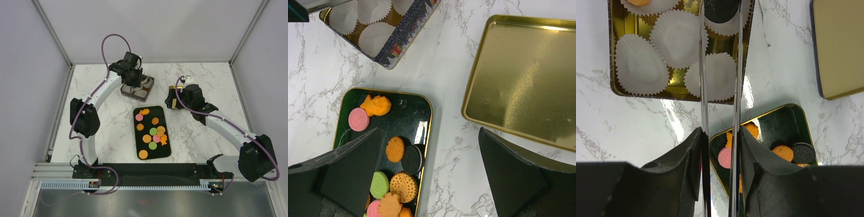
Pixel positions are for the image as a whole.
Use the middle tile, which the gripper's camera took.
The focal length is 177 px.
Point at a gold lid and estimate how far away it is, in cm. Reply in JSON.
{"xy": [526, 76], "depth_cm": 26.0}
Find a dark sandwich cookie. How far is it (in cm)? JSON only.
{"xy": [411, 159], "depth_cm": 27.3}
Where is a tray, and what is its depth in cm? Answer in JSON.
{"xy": [410, 113], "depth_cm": 30.8}
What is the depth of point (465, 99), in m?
0.28
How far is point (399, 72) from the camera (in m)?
0.33
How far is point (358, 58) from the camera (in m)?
0.36
